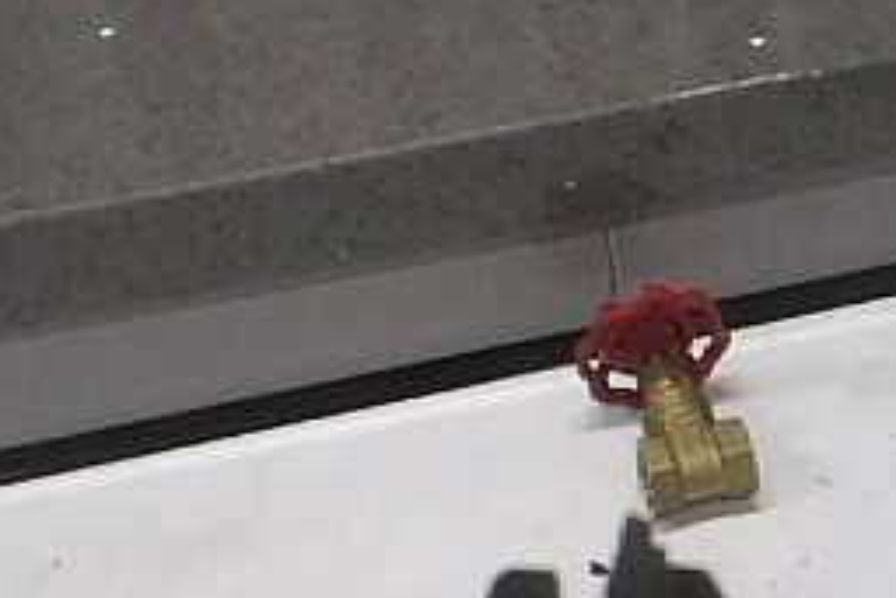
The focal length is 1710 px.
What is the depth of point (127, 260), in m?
0.558
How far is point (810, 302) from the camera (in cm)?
62.4
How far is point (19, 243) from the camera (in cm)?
54.6
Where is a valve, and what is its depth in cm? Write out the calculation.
Position in the image: (652, 344)
Edges: (641, 290), (686, 506)
Size in pixels = √((686 − 641)² + (506 − 290)²) = 221 px
Actual size ≈ 7.3 cm
Distance from the camera = focal length × actual size / size in pixels = 1710 × 7.3 / 221 = 56.5 cm
